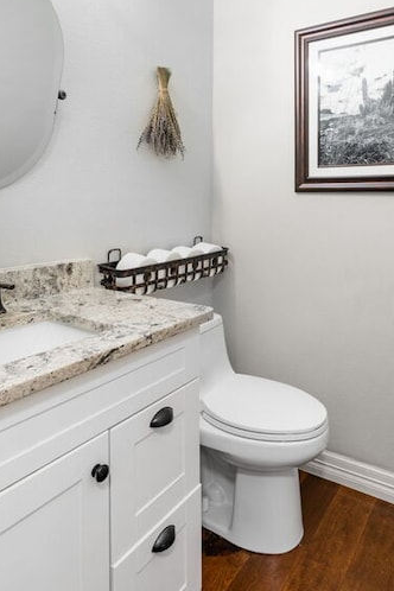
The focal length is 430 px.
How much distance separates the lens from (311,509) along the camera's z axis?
1832mm

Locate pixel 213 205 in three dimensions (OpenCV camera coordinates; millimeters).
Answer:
(87, -461, 2124)

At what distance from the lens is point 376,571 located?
1.53 metres

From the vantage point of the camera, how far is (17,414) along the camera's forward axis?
0.89 m

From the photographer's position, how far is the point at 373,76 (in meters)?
1.48

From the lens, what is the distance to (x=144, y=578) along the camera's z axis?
4.02 ft

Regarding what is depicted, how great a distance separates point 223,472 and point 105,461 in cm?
81

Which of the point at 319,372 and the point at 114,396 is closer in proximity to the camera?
the point at 114,396

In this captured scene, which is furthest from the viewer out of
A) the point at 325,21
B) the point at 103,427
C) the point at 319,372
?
the point at 319,372

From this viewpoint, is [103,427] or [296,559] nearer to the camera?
[103,427]

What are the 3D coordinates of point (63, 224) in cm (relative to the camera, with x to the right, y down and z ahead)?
(-44, -26, 153)

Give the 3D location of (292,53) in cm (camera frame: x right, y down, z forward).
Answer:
(41, -105, 168)

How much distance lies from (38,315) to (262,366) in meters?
1.10

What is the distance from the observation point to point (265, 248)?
196cm

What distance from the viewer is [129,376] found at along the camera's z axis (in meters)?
1.09

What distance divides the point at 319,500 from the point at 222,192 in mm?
1370

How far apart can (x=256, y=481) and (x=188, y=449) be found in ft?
1.46

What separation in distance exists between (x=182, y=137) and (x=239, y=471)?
1344mm

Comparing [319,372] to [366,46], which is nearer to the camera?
[366,46]

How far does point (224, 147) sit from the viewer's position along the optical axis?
6.62ft

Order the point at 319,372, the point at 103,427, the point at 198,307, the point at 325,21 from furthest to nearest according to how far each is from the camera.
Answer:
the point at 319,372 → the point at 325,21 → the point at 198,307 → the point at 103,427

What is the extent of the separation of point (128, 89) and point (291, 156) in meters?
0.72

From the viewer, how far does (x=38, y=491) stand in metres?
0.95
